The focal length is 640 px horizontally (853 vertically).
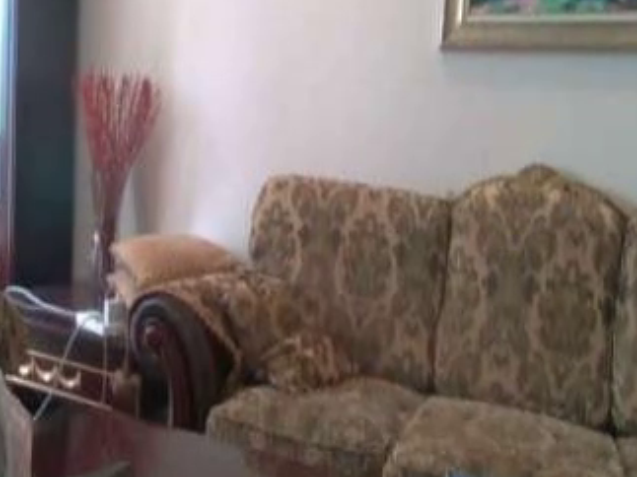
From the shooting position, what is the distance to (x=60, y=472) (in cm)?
125.2

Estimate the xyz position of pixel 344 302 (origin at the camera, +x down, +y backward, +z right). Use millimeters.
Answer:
(176, -2359, 88)

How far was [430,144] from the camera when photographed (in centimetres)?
261.0

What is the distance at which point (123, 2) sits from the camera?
3095 mm

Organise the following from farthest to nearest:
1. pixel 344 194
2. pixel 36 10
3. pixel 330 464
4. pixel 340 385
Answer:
pixel 36 10, pixel 344 194, pixel 340 385, pixel 330 464

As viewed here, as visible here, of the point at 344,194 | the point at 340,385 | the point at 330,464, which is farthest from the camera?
the point at 344,194

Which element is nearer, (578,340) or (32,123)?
(578,340)

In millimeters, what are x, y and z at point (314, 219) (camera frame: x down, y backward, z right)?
(-52, -2444, -20)

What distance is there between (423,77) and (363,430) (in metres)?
1.240

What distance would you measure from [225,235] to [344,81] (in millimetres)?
739

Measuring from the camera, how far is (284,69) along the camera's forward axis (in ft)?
9.222

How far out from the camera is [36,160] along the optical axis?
295.7 cm

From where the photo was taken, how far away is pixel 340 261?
2386mm

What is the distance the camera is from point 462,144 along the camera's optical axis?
8.427 feet

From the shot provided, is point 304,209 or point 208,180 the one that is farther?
point 208,180

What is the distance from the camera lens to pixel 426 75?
2608mm

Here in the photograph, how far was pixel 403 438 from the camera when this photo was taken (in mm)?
1795

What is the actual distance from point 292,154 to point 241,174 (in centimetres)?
25.5

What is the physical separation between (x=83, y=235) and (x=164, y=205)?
51.4 centimetres

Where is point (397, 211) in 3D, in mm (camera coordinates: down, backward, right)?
(-70, -2350, 275)

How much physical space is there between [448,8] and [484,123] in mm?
357

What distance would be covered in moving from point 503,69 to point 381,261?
726mm

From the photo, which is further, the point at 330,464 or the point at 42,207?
the point at 42,207
